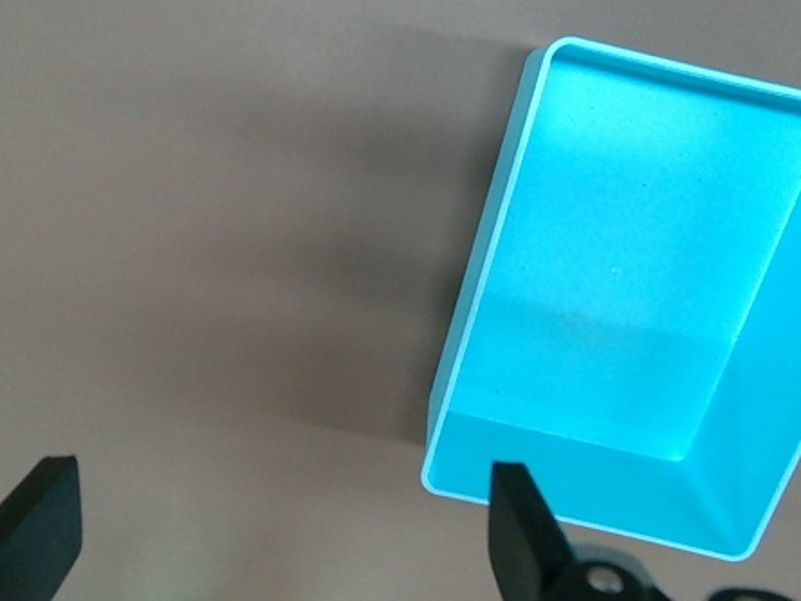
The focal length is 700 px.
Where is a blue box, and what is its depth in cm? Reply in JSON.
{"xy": [691, 230], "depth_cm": 52.8}
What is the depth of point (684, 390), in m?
0.564
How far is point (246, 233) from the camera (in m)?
0.556
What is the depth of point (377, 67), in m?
0.513
